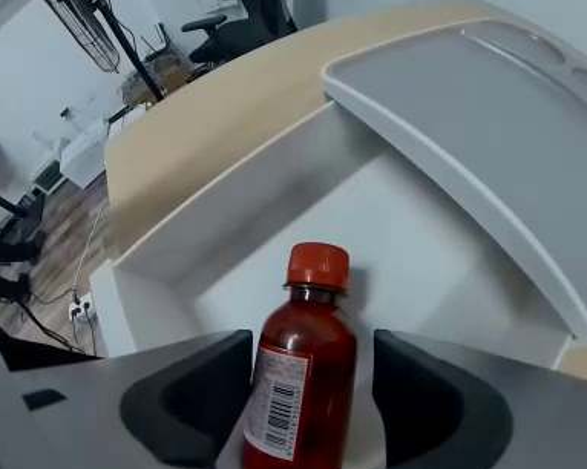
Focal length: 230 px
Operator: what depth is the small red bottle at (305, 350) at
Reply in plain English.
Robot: From the viewpoint of this photo, the small red bottle at (305, 350) is 7.6 centimetres away.
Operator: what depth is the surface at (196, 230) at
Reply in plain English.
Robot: From the viewpoint of this photo, the surface at (196, 230) is 13.9 centimetres away.
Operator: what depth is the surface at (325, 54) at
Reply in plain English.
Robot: From the viewpoint of this photo, the surface at (325, 54) is 27.2 centimetres away.
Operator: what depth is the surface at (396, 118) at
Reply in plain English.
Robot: From the viewpoint of this photo, the surface at (396, 118) is 9.4 centimetres away.
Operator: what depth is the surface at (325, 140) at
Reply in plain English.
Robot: From the viewpoint of this photo, the surface at (325, 140) is 14.4 centimetres away.
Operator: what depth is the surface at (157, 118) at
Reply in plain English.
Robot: From the viewpoint of this photo, the surface at (157, 118) is 27.9 centimetres away.
